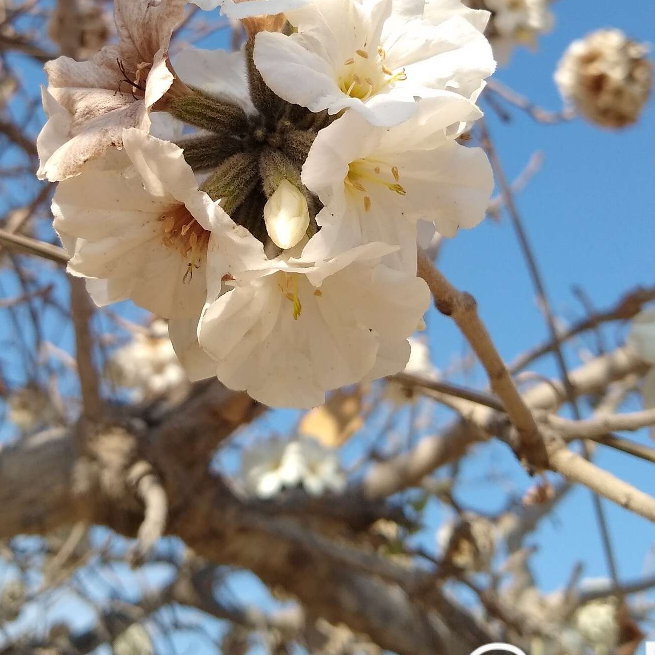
Q1. how long the blurred white blossom at (290, 467) is? Measure in m. A rough figure will do. Reply in plain English.
A1. I'd guess 0.06 metres.

Q2. Do you think the blurred white blossom at (290, 467) or the flower cluster at (271, 159) is closer to the camera? Reply in plain English.
A2. Looks like the flower cluster.

